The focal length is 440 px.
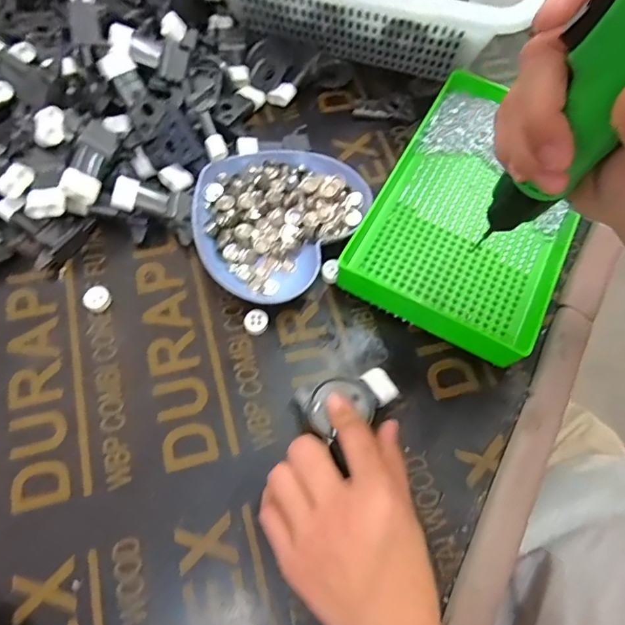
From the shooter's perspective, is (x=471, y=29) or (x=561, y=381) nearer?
(x=561, y=381)

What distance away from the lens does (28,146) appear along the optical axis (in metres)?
0.350

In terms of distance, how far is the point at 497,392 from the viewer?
333mm

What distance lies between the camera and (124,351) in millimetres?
328

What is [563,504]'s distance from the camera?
0.396 metres

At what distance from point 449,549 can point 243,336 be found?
0.668 feet

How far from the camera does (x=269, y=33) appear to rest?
1.498 ft

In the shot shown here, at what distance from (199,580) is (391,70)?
48.1 centimetres

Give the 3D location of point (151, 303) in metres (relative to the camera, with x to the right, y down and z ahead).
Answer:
(-0.126, -0.006, 0.345)

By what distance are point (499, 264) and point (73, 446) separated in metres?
0.348

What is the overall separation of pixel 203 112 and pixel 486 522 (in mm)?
372

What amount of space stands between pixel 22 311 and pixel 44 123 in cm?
14.1

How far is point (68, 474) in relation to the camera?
0.288 meters

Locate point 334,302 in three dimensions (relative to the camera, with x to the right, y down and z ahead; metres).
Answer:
(0.018, -0.007, 0.357)

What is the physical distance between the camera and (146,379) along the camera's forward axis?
32.0 centimetres

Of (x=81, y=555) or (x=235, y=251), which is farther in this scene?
(x=235, y=251)

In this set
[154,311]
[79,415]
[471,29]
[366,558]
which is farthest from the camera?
[471,29]

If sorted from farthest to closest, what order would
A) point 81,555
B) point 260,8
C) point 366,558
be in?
point 260,8, point 81,555, point 366,558

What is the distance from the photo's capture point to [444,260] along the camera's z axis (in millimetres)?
364

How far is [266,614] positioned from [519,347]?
0.236 m

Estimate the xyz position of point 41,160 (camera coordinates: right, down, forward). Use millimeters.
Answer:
(-212, -119, 350)

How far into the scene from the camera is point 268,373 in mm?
327

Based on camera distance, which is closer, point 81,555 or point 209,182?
point 81,555
